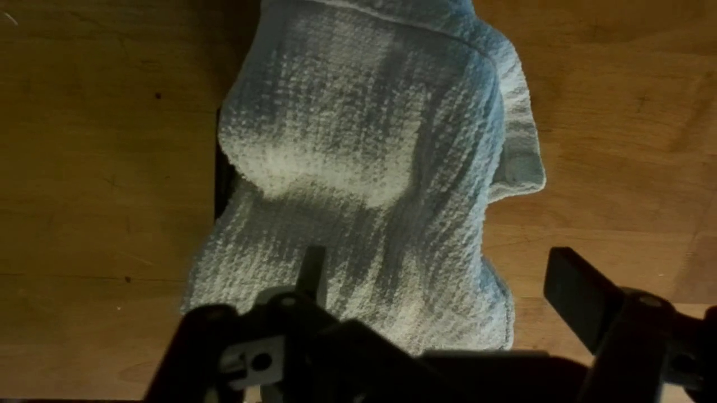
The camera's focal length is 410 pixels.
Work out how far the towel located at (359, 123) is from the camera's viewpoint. about 179 millimetres
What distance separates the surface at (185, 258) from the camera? about 365 millimetres
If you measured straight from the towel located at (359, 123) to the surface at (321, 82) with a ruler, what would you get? about 24 millimetres
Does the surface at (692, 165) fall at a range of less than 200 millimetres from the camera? no
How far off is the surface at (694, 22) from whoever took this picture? about 308 millimetres
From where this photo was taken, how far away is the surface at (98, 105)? about 307 millimetres
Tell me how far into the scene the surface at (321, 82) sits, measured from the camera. about 176 millimetres
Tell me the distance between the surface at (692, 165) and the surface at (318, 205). about 347 millimetres
